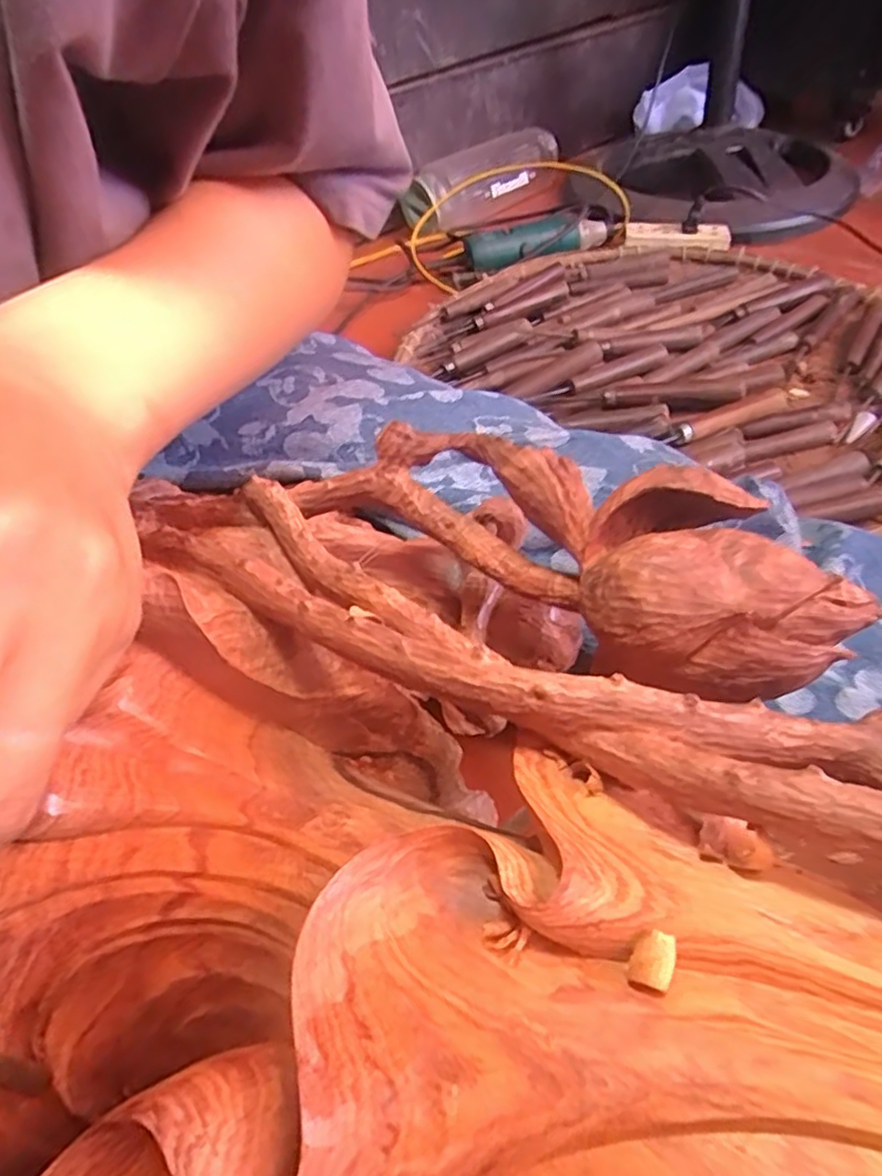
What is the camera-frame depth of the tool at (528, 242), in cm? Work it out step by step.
Opposite edges: (466, 256), (604, 222)
Physical span across the view ~ 17.0 cm
Apparent span = sqrt((604 - 466)**2 + (256 - 222)**2) = 142 px
Focal length ~ 680 px
Distance = focal length * physical span / apparent span = 680 * 17.0 / 142 = 81.4 cm
